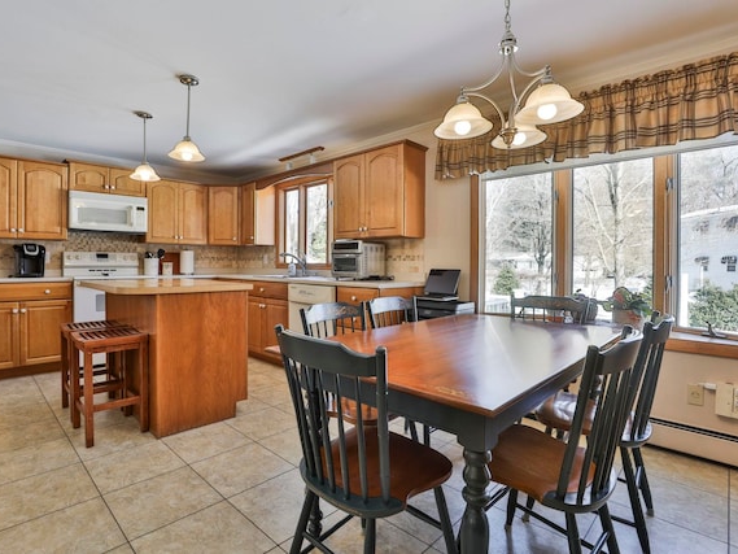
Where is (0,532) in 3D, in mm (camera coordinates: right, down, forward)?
(-1419, 983, 1563)

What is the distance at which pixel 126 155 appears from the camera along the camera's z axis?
471 cm

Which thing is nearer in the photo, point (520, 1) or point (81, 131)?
point (520, 1)

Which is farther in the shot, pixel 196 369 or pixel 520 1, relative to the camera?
pixel 196 369

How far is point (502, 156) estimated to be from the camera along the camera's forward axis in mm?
3081

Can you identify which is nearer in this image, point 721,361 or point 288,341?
point 288,341

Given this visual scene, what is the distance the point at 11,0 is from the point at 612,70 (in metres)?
3.35

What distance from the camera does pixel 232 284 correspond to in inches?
105

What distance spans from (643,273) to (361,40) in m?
2.24

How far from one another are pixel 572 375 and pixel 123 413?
2.78m

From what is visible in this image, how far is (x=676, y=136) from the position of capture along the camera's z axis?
2.38 meters

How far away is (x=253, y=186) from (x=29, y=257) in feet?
7.97

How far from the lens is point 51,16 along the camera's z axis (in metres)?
2.10

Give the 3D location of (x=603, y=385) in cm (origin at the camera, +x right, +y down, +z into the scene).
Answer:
(67, 31, 121)

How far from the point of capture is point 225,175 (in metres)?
5.82

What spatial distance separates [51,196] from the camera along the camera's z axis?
13.3 ft

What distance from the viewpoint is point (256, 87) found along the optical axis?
2.97m

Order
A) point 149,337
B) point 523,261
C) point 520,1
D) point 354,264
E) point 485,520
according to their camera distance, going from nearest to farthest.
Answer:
1. point 485,520
2. point 520,1
3. point 149,337
4. point 523,261
5. point 354,264

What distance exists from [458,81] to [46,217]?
4068 mm

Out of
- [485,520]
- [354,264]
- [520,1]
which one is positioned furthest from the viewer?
[354,264]

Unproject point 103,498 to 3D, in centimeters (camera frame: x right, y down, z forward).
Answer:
(-117, 97, 180)

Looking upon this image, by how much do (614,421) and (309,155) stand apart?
4.04 metres

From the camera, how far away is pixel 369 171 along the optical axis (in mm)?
3769
